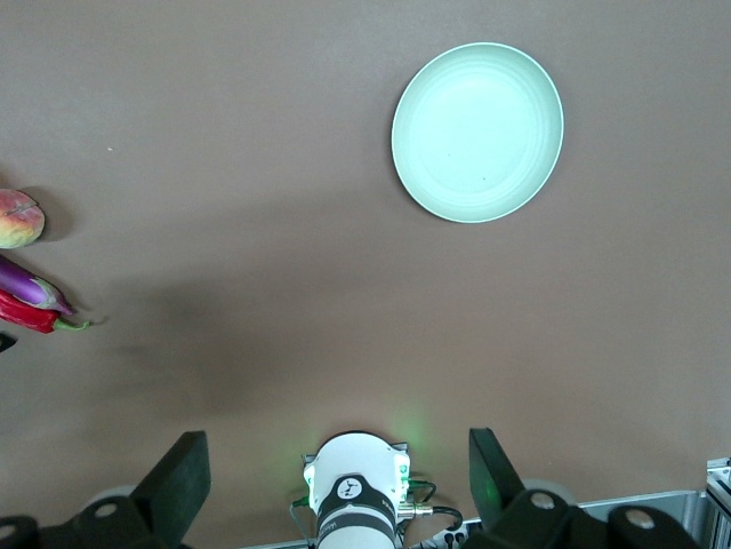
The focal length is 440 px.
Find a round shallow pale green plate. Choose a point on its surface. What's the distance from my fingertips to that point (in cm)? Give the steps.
Where the fingertips would meet: pixel (339, 437), depth ≈ 16.4 cm
Round shallow pale green plate: pixel (478, 120), depth ≈ 57.6 cm
Ahead = object depth − fingertip depth = 57.6 − 16.4 = 41.2 cm
Right of the fingertips ≈ 15.4 cm
Down from the fingertips ≈ -26.3 cm
Straight-line distance = √(ahead² + right² + down²) = √(41.2² + 15.4² + (-26.3)²) = 51.2 cm
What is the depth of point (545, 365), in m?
0.714
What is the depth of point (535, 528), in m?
0.094
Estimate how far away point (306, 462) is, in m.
0.779
